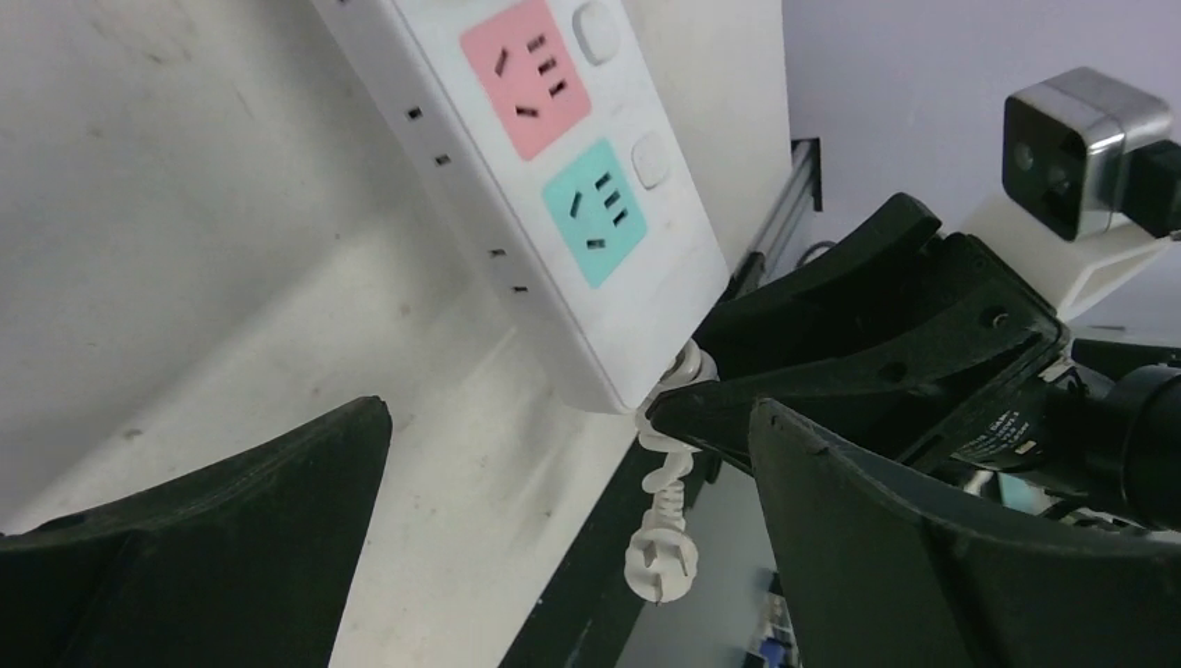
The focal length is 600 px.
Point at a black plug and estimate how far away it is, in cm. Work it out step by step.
Position in the image: (1149, 208)
Edge pixels: (1151, 145), (1151, 233)
Size in pixels = 233 - 145 = 88 px
Real size ≈ 2.5 cm
Distance = focal length · real size / size in pixels = 600 · 2.5 / 88 = 17.0 cm
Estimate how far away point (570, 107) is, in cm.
16.9
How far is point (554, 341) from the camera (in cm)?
18.0
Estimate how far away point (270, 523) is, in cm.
9.6
